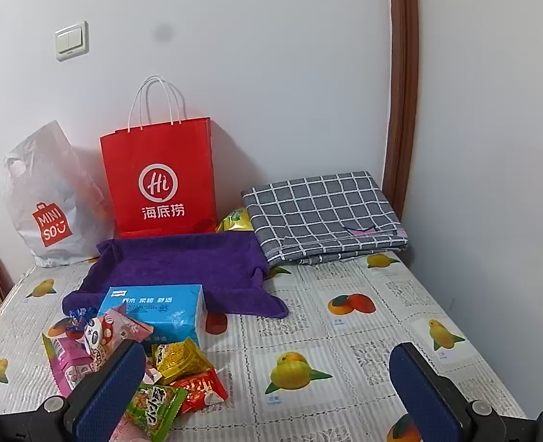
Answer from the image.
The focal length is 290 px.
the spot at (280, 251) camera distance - 557 mm
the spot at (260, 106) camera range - 652 mm
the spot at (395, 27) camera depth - 581 mm
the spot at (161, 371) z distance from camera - 304 mm
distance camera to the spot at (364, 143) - 732 mm
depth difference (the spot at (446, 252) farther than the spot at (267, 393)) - 290 mm
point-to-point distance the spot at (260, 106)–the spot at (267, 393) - 587 mm
